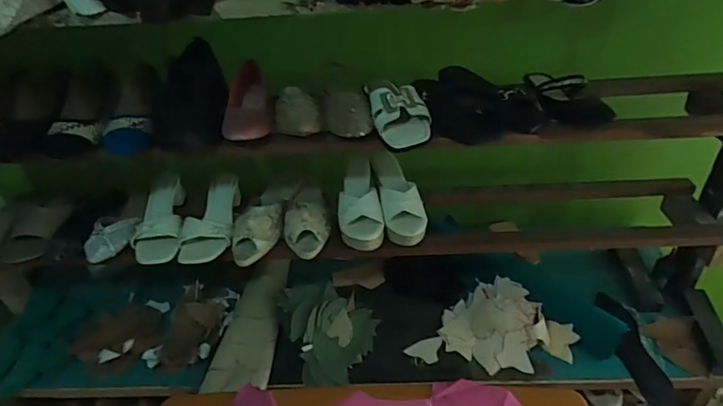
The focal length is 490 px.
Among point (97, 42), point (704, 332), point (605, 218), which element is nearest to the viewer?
point (97, 42)

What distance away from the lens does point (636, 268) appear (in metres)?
1.145

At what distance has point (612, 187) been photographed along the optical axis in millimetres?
1159

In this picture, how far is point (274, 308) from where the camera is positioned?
1.058m

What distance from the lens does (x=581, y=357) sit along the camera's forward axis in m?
1.002

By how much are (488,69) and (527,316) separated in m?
0.529

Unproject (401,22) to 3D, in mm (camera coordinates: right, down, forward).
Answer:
(81, -365, 1000)

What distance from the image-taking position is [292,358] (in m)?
1.064

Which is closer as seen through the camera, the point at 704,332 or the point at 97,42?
the point at 97,42

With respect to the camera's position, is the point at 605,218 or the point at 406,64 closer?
the point at 406,64

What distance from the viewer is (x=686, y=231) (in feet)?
3.396

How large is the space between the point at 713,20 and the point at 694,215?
0.381 meters

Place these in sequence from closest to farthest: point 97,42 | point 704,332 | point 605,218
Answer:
point 97,42
point 704,332
point 605,218

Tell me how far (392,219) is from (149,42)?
1.919ft

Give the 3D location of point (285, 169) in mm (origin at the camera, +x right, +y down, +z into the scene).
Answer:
(-179, -79, 1162)

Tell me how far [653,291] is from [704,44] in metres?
0.524

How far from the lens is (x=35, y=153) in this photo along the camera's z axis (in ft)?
2.822

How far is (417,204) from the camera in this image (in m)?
0.949

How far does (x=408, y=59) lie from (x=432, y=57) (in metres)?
0.053

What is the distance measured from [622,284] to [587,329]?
0.186m

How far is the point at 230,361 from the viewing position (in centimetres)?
96.8

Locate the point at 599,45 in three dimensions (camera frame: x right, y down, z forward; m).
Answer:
(0.493, -0.326, 1.026)

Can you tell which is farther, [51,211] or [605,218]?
[605,218]
